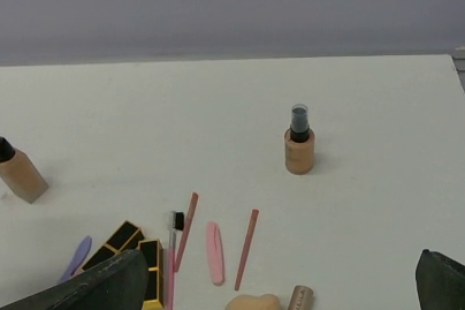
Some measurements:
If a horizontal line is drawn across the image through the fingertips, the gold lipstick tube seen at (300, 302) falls below it.
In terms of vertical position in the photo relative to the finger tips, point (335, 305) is further down.
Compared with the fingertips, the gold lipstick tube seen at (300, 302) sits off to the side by 22 mm right.
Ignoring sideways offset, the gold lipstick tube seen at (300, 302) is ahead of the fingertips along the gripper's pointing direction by 137 mm.
